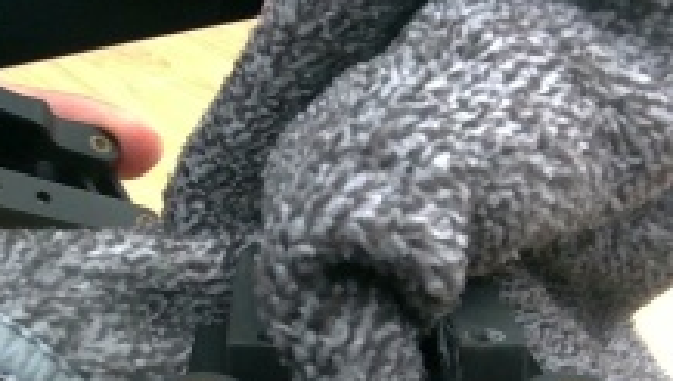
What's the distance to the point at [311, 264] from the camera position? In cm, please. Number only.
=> 7.4
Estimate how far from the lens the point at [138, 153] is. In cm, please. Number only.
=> 16.1
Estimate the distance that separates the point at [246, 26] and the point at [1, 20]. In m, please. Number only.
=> 0.611
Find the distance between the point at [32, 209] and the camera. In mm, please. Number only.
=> 129
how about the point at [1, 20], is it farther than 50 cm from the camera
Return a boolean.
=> true
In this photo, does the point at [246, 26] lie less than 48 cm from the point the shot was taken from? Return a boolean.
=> false
